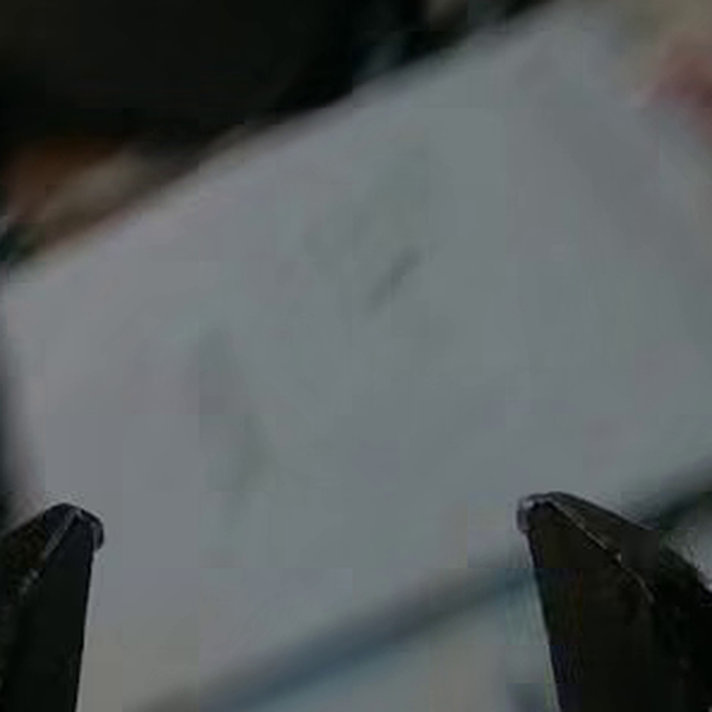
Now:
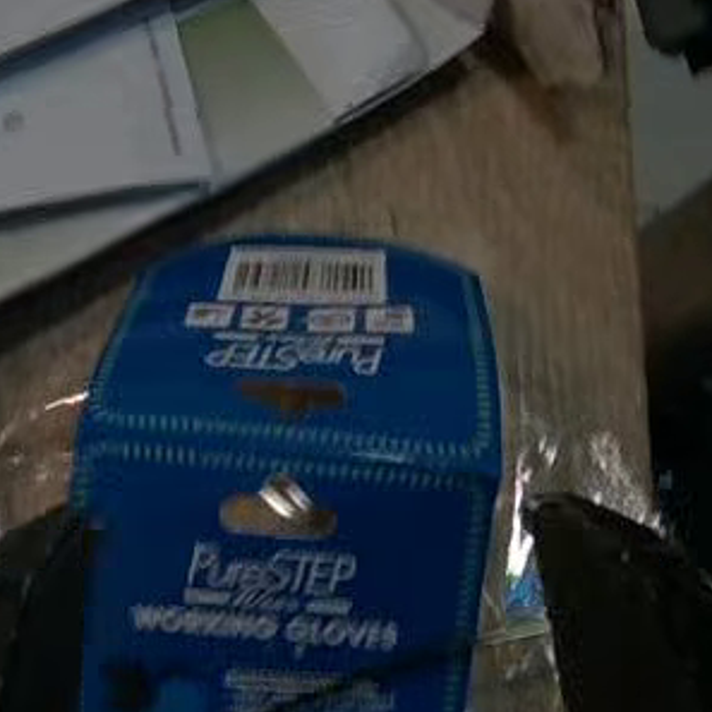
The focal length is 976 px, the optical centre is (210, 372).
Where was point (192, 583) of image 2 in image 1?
out of view
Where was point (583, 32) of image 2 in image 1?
out of view
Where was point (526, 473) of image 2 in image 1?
out of view
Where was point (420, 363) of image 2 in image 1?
out of view
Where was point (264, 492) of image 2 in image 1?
out of view
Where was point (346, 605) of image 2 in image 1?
out of view
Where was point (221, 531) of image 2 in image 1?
out of view
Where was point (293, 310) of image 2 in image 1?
out of view
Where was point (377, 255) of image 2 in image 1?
out of view
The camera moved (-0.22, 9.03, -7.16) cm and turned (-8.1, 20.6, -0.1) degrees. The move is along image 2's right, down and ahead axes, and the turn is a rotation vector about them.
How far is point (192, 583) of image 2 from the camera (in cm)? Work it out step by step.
Match in image 1: out of view, so can't triangulate
Estimated depth ~ 17.1 cm
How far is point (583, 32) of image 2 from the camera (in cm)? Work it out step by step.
Match in image 1: out of view, so can't triangulate
Estimated depth ~ 23.1 cm
